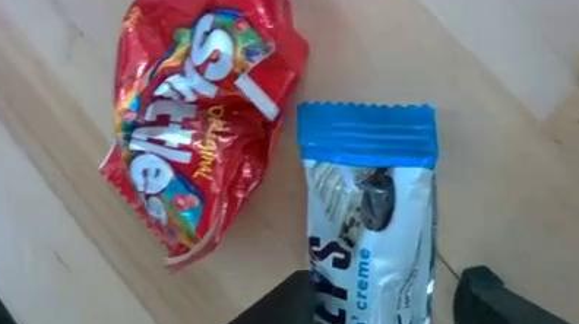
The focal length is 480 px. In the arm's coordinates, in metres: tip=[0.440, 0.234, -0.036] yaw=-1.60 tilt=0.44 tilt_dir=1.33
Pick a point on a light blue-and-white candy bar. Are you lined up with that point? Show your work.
Light blue-and-white candy bar: at (363, 235)
Where the gripper would land: (398, 297)
Offset right in the image ≈ -0.004 m
Offset up in the image ≈ 0.018 m
Image right, in the arm's axes = (cos(yaw), sin(yaw)) = (cos(-1.60), sin(-1.60)) = (-0.029, -1.000)
Image up, in the arm's axes = (-sin(yaw), cos(yaw)) = (1.000, -0.029)
Move = offset right × image right + offset up × image up = -0.004 × (-0.029, -1.000) + 0.018 × (1.000, -0.029) = (0.018, 0.003) m
New position = tip + move = (0.440, 0.234) + (0.018, 0.003) = (0.458, 0.237) m
Distance to move = √(0.018² + 0.003²) = 0.018 m
Lined up (within 0.02 m)? 0.018 < 0.02, so yes
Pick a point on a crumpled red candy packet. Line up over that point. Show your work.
Crumpled red candy packet: at (193, 104)
Where the gripper would land: (398, 297)
Offset right in the image ≈ -0.038 m
Offset up in the image ≈ 0.043 m
Image right, in the arm's axes = (cos(yaw), sin(yaw)) = (cos(-1.60), sin(-1.60)) = (-0.029, -1.000)
Image up, in the arm's axes = (-sin(yaw), cos(yaw)) = (1.000, -0.029)
Move = offset right × image right + offset up × image up = -0.038 × (-0.029, -1.000) + 0.043 × (1.000, -0.029) = (0.044, 0.037) m
New position = tip + move = (0.440, 0.234) + (0.044, 0.037) = (0.484, 0.271) m
Distance to move = √(0.044² + 0.037²) = 0.057 m
Already lined up (within 0.02 m)? 0.057 ≥ 0.02, so no
